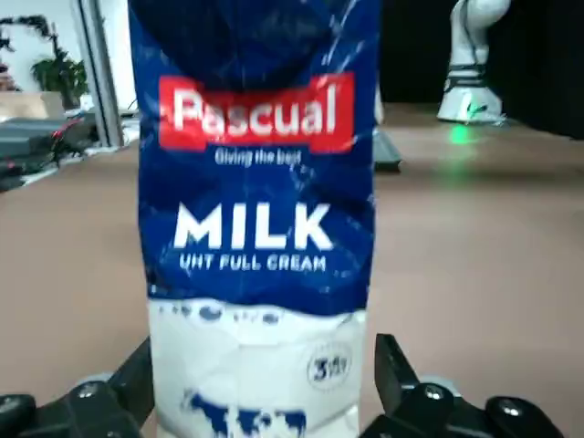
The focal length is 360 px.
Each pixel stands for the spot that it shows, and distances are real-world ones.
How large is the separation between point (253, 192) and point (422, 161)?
0.70 meters

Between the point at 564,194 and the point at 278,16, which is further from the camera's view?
the point at 564,194

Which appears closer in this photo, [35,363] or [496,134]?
[35,363]

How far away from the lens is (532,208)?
19.45 inches

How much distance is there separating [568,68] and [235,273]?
1197mm

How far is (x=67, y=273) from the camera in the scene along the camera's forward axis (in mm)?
344

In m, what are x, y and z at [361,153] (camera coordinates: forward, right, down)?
(0.095, 0.018, -0.019)

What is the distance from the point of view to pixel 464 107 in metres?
1.16

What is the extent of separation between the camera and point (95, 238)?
41.3 centimetres

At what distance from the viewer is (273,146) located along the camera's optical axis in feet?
0.31

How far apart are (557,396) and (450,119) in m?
1.15

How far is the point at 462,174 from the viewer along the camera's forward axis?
25.17 inches

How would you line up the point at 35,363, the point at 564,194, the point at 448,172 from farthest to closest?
the point at 448,172, the point at 564,194, the point at 35,363

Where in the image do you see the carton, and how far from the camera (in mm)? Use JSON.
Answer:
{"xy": [256, 209], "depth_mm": 97}

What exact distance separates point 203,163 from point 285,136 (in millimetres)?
23

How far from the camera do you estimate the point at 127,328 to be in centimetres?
27.4

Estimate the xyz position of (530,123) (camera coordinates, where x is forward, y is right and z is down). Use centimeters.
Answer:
(107.9, 72.9, -30.9)

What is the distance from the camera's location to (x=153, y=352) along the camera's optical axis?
99 millimetres
